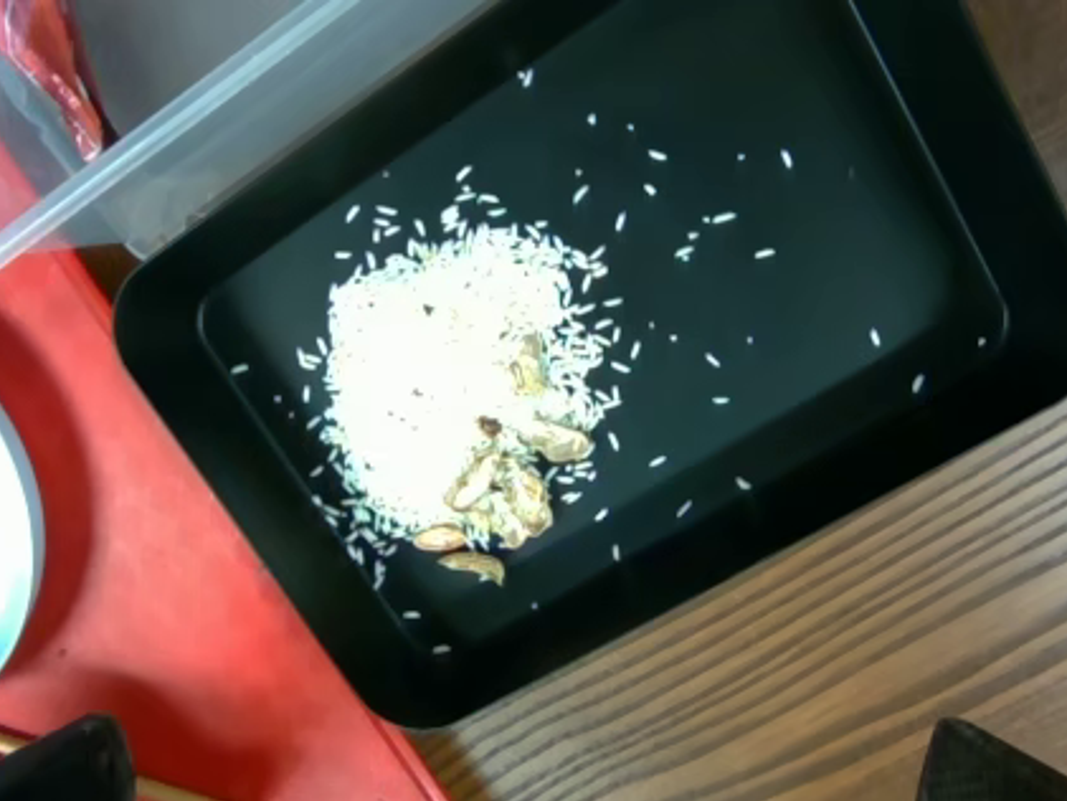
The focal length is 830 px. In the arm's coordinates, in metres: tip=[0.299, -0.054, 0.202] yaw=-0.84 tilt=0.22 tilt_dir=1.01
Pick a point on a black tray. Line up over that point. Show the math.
Black tray: pixel (913, 219)
Where the gripper would land: (563, 428)
Error right in the picture ≈ 0.115 m
Error up in the picture ≈ 0.073 m
Picture right, in the arm's axes = (cos(yaw), sin(yaw)) = (cos(-0.84), sin(-0.84)) = (0.667, -0.745)
Picture up, in the arm's axes = (-sin(yaw), cos(yaw)) = (0.745, 0.667)
Move = error right × picture right + error up × picture up = 0.115 × (0.667, -0.745) + 0.073 × (0.745, 0.667) = (0.131, -0.037) m
New position = tip + move = (0.299, -0.054) + (0.131, -0.037) = (0.430, -0.091) m
Distance to move = √(0.131² + (-0.037)²) = 0.136 m
Lined up before moving (within 0.02 m)? 0.136 ≥ 0.02, so no
